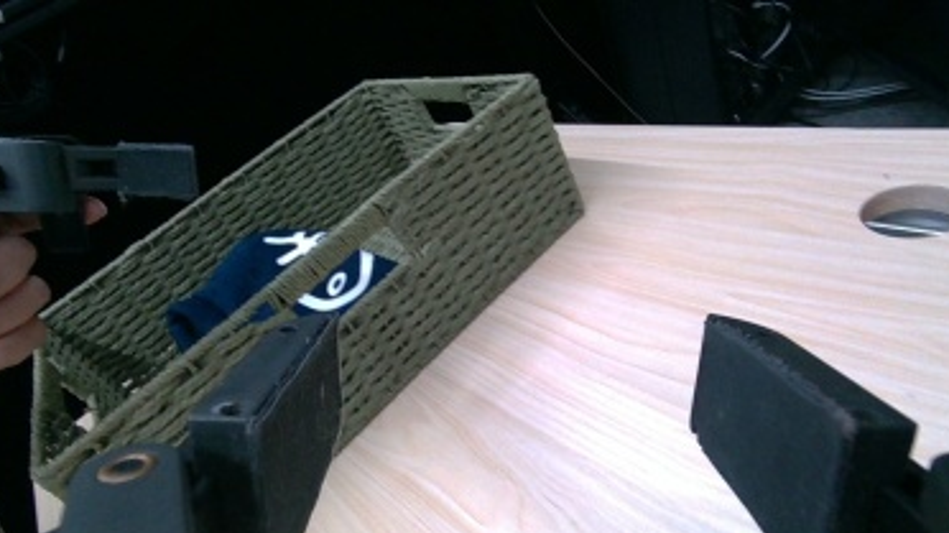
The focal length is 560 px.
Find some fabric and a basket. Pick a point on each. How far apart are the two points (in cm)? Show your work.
Fabric: pixel (266, 251), depth ~ 49.7 cm
Basket: pixel (434, 192), depth ~ 36.4 cm
Offset in the image plane ~ 16.0 cm
Depth offset = 49.7 - 36.4 = 13.3 cm
Distance = sqrt(offset in the image plane**2 + depth offset**2) = sqrt(16.0**2 + 13.3**2) = 20.8 cm
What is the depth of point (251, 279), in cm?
47.8
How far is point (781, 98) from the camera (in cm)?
146.5
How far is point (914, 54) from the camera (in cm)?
138.4
